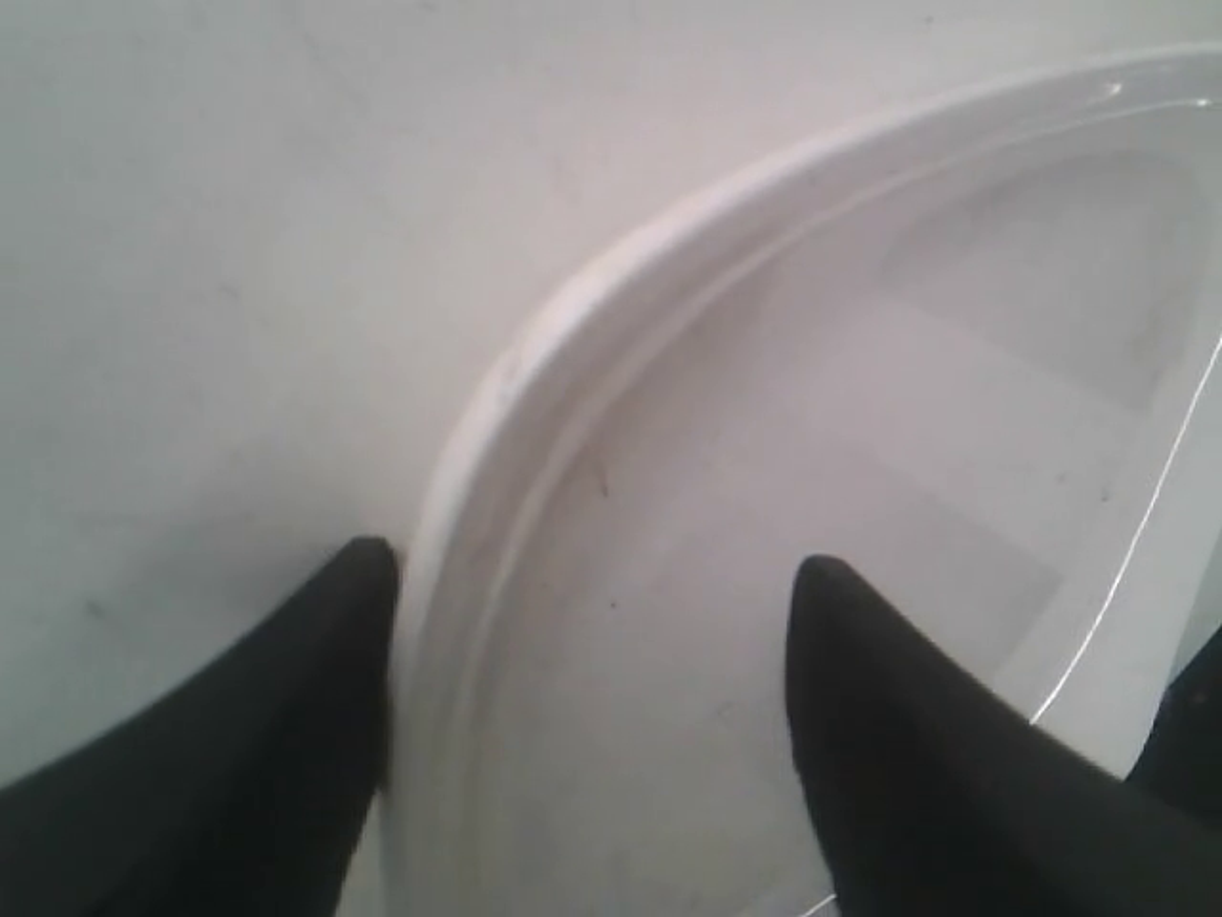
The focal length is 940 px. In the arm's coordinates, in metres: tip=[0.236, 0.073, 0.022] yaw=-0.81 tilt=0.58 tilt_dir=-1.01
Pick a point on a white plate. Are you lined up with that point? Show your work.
White plate: pixel (913, 352)
Going straight down, the gripper lands at: (527, 582)
Offset right in the image ≈ 0.077 m
Offset up in the image ≈ 0.020 m
Image right, in the arm's axes = (cos(yaw), sin(yaw)) = (cos(-0.81), sin(-0.81)) = (0.689, -0.724)
Image up, in the arm's axes = (-sin(yaw), cos(yaw)) = (0.724, 0.689)
Move = offset right × image right + offset up × image up = 0.077 × (0.689, -0.724) + 0.020 × (0.724, 0.689) = (0.068, -0.042) m
Goal = tip + move = (0.236, 0.073) + (0.068, -0.042) = (0.304, 0.031) m
Length of the move = √(0.068² + (-0.042)²) = 0.080 m
Lined up (within 0.02 m)? 0.080 ≥ 0.02, so no
